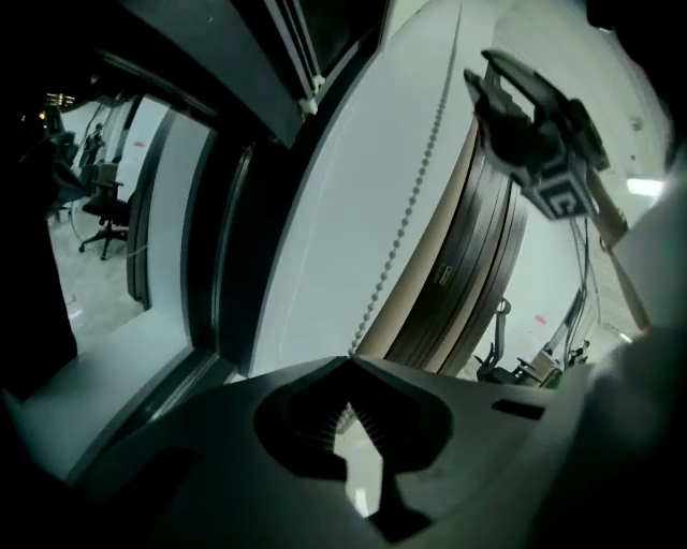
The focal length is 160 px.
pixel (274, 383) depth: 60 millimeters
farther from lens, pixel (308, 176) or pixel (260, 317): pixel (260, 317)
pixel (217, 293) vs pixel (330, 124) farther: pixel (217, 293)
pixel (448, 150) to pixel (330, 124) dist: 238 millimeters
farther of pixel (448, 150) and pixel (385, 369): pixel (448, 150)
